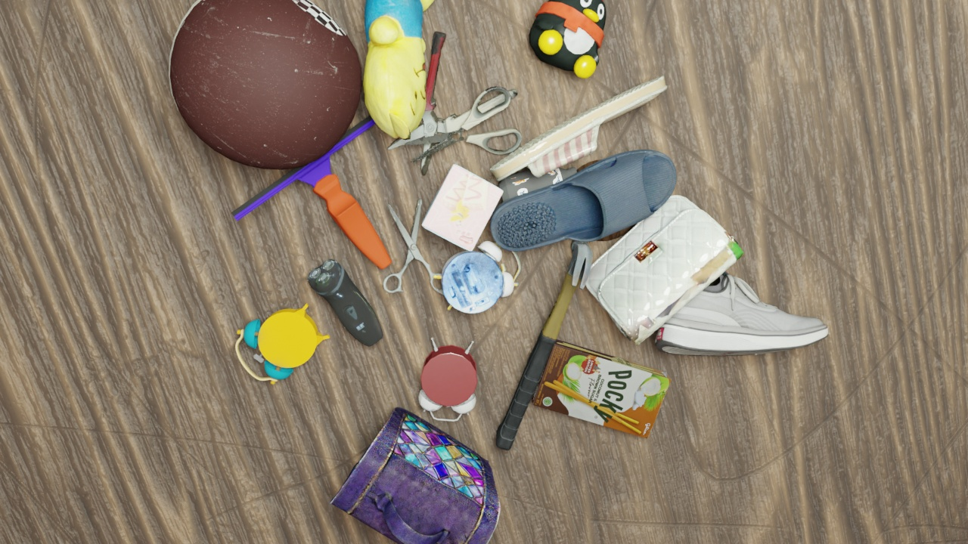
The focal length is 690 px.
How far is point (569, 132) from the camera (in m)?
0.911
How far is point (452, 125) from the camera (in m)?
0.965
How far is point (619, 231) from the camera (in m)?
0.978
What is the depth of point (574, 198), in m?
0.893
